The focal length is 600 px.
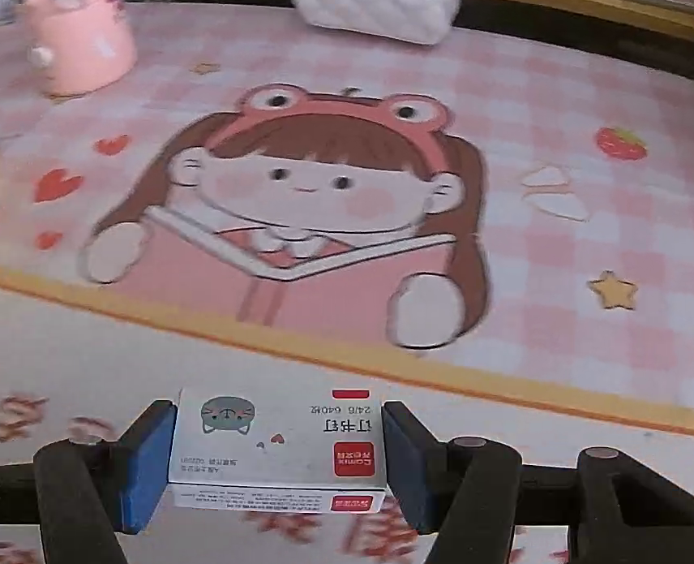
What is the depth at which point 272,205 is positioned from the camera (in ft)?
1.062

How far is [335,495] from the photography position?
0.120m

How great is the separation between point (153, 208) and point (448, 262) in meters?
0.162

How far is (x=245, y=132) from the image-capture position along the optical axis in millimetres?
373

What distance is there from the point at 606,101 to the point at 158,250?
13.02 inches

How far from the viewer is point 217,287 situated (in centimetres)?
28.3

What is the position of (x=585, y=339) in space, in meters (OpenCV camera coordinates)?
(0.110, 0.026, 0.262)

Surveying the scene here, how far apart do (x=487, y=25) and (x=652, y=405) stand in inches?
14.97

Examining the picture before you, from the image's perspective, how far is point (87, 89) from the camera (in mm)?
416

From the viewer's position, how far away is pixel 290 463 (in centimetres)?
12.4

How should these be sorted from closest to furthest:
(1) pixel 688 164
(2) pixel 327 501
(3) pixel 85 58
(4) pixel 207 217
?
(2) pixel 327 501 < (4) pixel 207 217 < (1) pixel 688 164 < (3) pixel 85 58

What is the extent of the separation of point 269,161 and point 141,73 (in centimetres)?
16.9

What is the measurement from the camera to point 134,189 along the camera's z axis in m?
0.333

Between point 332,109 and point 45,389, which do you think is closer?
point 45,389

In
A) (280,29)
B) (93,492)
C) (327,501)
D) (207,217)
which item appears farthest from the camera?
(280,29)

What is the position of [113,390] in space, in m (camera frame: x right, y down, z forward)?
(-0.098, 0.047, 0.241)

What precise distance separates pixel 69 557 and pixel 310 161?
309mm

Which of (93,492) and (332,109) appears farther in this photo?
(332,109)

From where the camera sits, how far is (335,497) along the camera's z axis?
12.1 centimetres

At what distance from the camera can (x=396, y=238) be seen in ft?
1.003

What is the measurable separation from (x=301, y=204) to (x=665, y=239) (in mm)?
205

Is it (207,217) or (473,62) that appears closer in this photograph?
(207,217)

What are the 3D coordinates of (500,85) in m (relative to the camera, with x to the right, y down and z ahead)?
(0.114, -0.140, 0.415)
